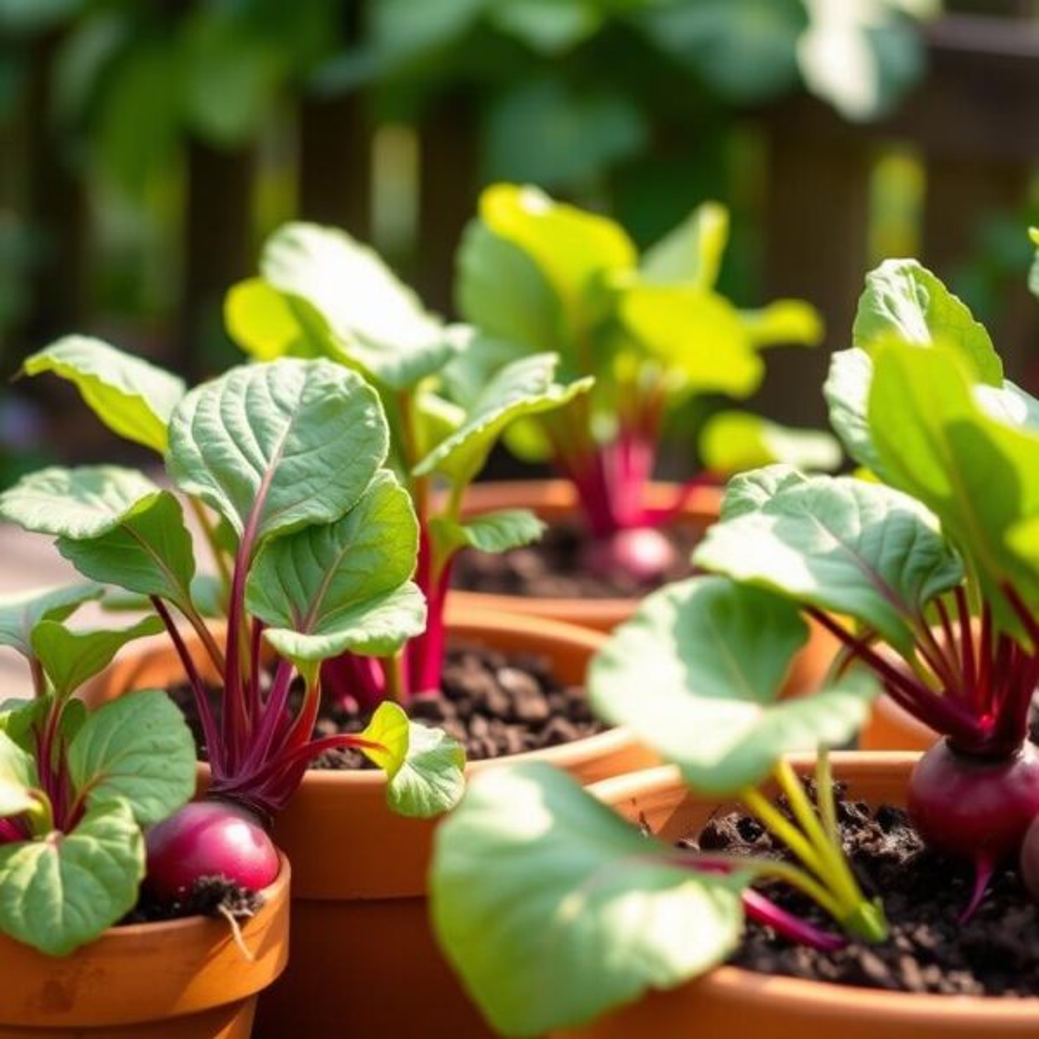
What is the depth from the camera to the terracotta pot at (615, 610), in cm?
156.3
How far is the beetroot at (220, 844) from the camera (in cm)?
108.5
